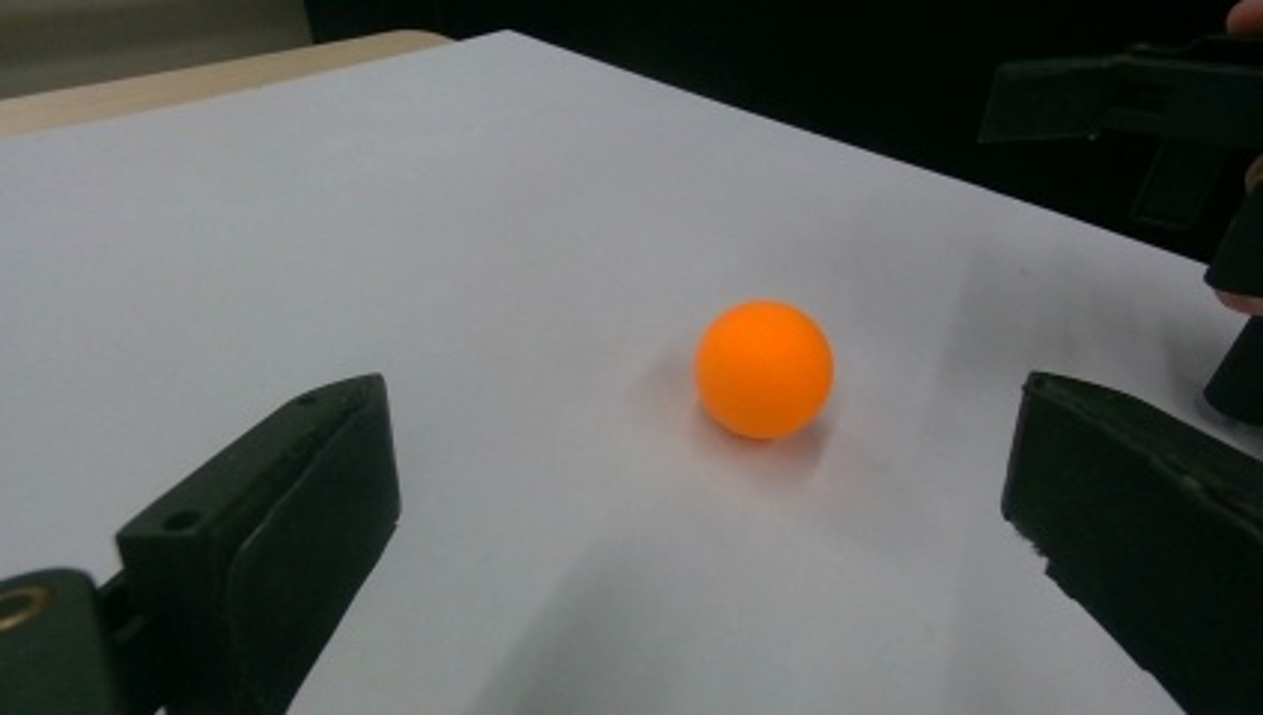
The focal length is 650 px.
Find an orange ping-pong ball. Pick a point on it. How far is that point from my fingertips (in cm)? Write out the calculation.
Where the fingertips would meet: at (687, 400), depth ≈ 11.4 cm
Orange ping-pong ball: at (764, 356), depth ≈ 17.5 cm
Forward = object depth − fingertip depth = 17.5 − 11.4 = 6.1 cm
Right of the fingertips ≈ 2.6 cm
Down from the fingertips ≈ -0.8 cm
Straight-line distance = √(forward² + right² + down²) = √(6.1² + 2.6² + (-0.8)²) = 6.7 cm
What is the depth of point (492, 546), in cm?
16.0
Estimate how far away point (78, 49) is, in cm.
115.0
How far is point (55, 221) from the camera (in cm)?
23.4
